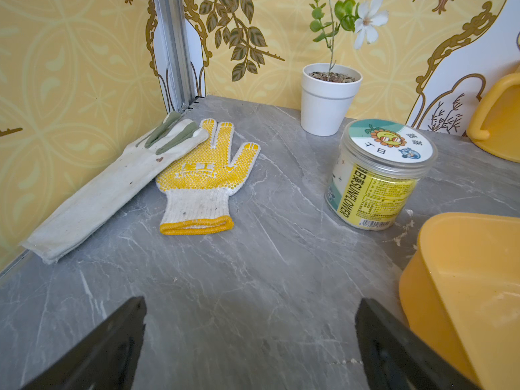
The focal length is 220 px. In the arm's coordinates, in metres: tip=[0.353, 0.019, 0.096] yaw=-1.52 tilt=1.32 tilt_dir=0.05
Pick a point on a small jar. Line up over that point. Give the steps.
Small jar: at (387, 153)
Going straight down, the gripper lands at: (245, 367)
Offset right in the picture ~ 0.120 m
Offset up in the picture ~ 0.124 m
Picture right, in the arm's axes = (cos(yaw), sin(yaw)) = (cos(-1.52), sin(-1.52)) = (0.051, -0.999)
Picture up, in the arm's axes = (-sin(yaw), cos(yaw)) = (0.999, 0.051)
Move = offset right * picture right + offset up * picture up = 0.120 * (0.051, -0.999) + 0.124 * (0.999, 0.051) = (0.130, -0.114) m
Goal = tip + move = (0.353, 0.019) + (0.130, -0.114) = (0.483, -0.095) m
Length of the move = sqrt(0.130**2 + (-0.114)**2) = 0.173 m
Lined up to begin with (within 0.02 m)? 0.173 >= 0.02, so no
